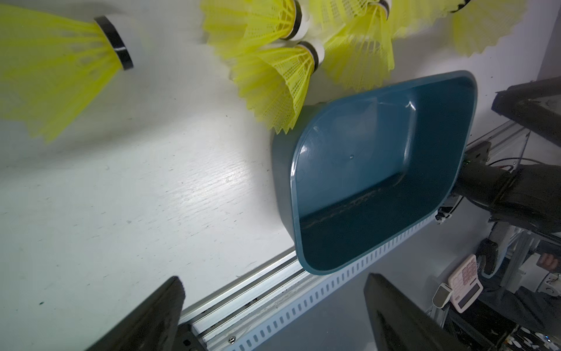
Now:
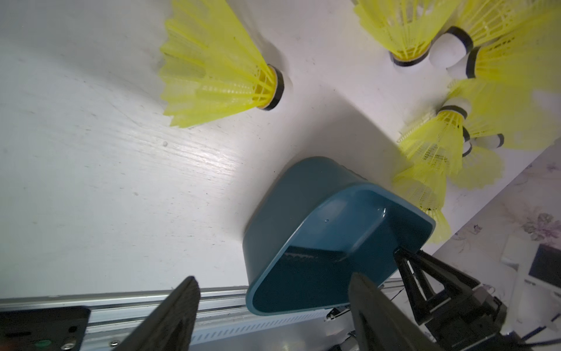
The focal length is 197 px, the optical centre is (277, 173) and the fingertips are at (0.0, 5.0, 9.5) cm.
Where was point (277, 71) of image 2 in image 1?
[99, 19]
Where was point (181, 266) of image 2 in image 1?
[226, 255]
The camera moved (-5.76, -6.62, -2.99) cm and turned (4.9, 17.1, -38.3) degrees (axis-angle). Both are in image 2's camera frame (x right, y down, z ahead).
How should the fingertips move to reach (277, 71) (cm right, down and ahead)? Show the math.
Match in image 1: (99, 19)
Lens distortion: small
Without the rotation = (99, 19) rotated by (-4.9, -17.1, 38.3) degrees = (162, -97)
Parallax in y = -97 - 71 = -168 px
Pixels from centre = -97 - 173 = -270 px
Depth = (focal length * move down - pixels from centre * move ahead) / parallax = (197 * (-6.62) - (-270) * (-2.99)) / (-168) = (-1304.14 - 807.3) / (-168) = -2111.44 / (-168) = 12.6 cm
Right of the camera ≈ 0.0 cm
Down from the camera ≈ -6.1 cm
From the fingertips = (right, down, depth) - fingertips = (0.0, -6.1, 12.6) - (0.0, 5.0, 9.5) = (0.0, -11.1, 3.1) cm
Between the fingers? no
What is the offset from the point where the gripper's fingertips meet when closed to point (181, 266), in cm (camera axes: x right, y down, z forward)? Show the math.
Match in image 1: (226, 255)
Lens distortion: small
Without the rotation = (226, 255) rotated by (-4.9, -17.1, 38.3) degrees = (99, 209)
Parallax in x = 99 - 181 = -82 px
Pixels from centre = 99 - 277 = -178 px
Depth = (focal length * move right - pixels from centre * move ahead) / parallax = (197 * (-5.76) - (-178) * (-2.99)) / (-82) = (-1134.72 - 532.22) / (-82) = -1666.94 / (-82) = 20.3 cm
Right of the camera ≈ -9.8 cm
Down from the camera ≈ 8.9 cm
From the fingertips = (right, down, depth) - fingertips = (-9.8, 8.9, 20.3) - (0.0, 5.0, 9.5) = (-9.8, 3.9, 10.8) cm
Between the fingers? no
